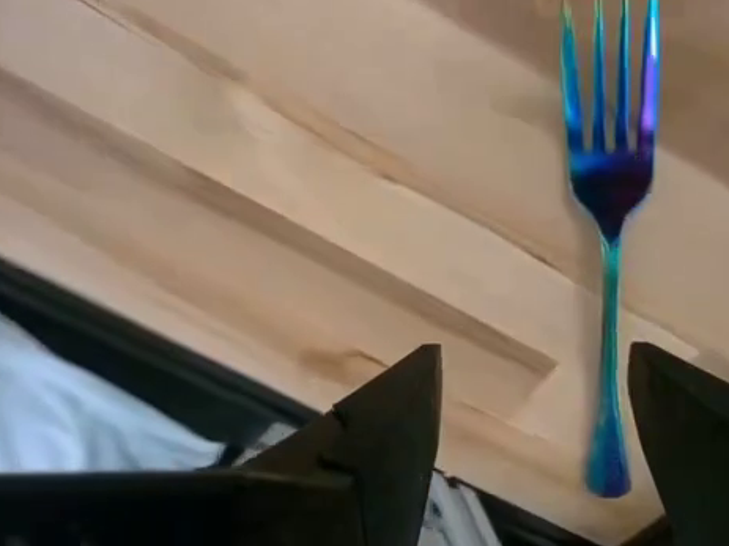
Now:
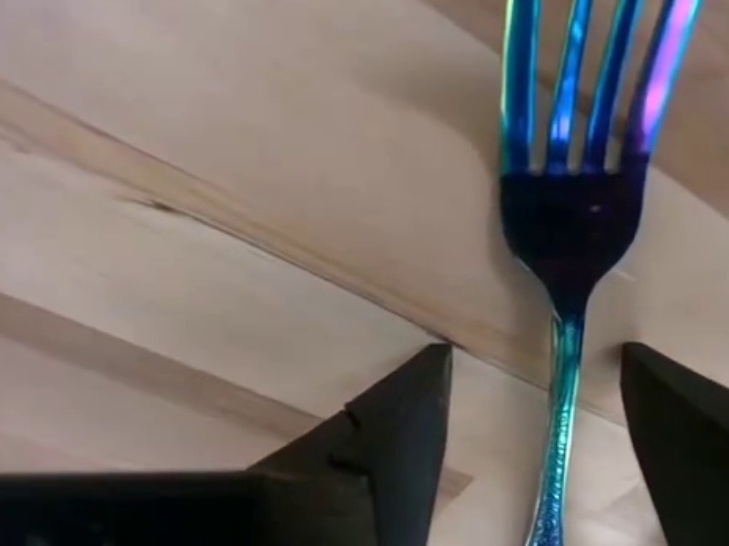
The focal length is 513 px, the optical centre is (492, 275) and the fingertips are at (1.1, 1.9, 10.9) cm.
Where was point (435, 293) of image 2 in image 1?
[532, 226]
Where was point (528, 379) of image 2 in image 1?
[589, 288]
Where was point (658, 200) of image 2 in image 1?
[664, 168]
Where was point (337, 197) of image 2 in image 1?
[480, 170]
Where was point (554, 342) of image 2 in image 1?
[605, 260]
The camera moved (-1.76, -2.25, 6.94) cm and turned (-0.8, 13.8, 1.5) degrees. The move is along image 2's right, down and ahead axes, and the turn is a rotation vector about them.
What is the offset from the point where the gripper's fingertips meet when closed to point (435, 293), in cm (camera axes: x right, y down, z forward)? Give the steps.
Same point in image 1: (532, 226)
Lens distortion: small
With the camera's turn undone = (532, 226) rotated by (0.8, -13.8, -1.5) degrees = (406, 219)
Shift in y = 219 − 293 = -74 px
Pixels from centre = 219 − 275 = -56 px
Depth = (focal length × move down − pixels from centre × move ahead) ÷ shift = (513 × (-2.25) − (-56) × 6.94) ÷ (-74) = (-1154.25 − (-388.64)) ÷ (-74) = -765.61 ÷ (-74) = 10.3 cm
Right of the camera = (x − centre x) × depth ÷ focal length = (435 − 492) × 10.3 ÷ 513 = -1.1 cm
Down from the camera = (y − centre y) × depth ÷ focal length = (293 − 275) × 10.3 ÷ 513 = 0.4 cm
From the fingertips = (right, down, depth) − fingertips = (-1.1, 0.4, 10.3) − (1.1, 1.9, 10.9) = (-2.2, -1.5, -0.6) cm
Between the fingers? maybe
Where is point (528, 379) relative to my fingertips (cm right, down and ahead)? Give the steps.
Same point in image 1: (589, 288)
Lens distortion: small
With the camera's turn undone = (589, 288) rotated by (0.8, -13.8, -1.5) degrees = (464, 280)
Shift in y = 280 − 379 = -99 px
Pixels from centre = 280 − 275 = 5 px
Depth = (focal length × move down − pixels from centre × move ahead) ÷ shift = (513 × (-2.25) − 5 × 6.94) ÷ (-99) = (-1154.25 − 34.7) ÷ (-99) = -1188.95 ÷ (-99) = 12.0 cm
Right of the camera = (x − centre x) × depth ÷ focal length = (528 − 492) × 12.0 ÷ 513 = 0.8 cm
Down from the camera = (y − centre y) × depth ÷ focal length = (379 − 275) × 12.0 ÷ 513 = 2.4 cm
From the fingertips = (right, down, depth) − fingertips = (0.8, 2.4, 12.0) − (1.1, 1.9, 10.9) = (-0.3, 0.5, 1.1) cm
Between the fingers? maybe
